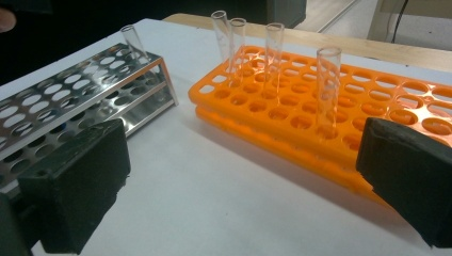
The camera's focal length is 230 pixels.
Measured from the orange rack @ (x=264, y=114), is the test tube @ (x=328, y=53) up or down in the camera frame?

up

Is a finger opening of 3.4 centimeters wide enough for the test tube? Reply YES or NO.

YES

Centring the test tube horizontally in the frame: does it need to travel right or left?

left

